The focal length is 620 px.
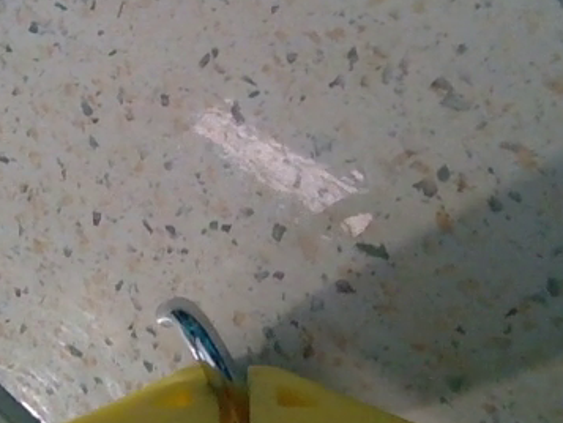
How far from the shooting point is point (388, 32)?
0.095 meters

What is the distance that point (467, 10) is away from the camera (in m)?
0.089

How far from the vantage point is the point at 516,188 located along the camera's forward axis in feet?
0.304

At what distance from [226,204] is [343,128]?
1.14 inches

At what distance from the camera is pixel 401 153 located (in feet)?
0.326

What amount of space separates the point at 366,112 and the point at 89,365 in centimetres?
9.6

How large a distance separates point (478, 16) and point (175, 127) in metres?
0.059

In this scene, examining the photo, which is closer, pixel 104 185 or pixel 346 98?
pixel 346 98

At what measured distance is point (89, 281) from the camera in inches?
5.67

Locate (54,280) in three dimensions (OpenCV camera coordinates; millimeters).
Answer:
(-56, 17, 150)

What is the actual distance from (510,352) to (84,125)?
9.4cm

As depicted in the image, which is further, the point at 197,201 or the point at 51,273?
the point at 51,273

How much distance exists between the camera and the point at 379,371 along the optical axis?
112 mm

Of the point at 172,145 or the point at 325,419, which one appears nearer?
the point at 325,419

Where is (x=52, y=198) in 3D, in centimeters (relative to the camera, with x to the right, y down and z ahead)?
(-5.5, -0.3, 14.3)

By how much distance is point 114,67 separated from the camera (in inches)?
4.88

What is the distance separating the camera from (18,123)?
143 mm
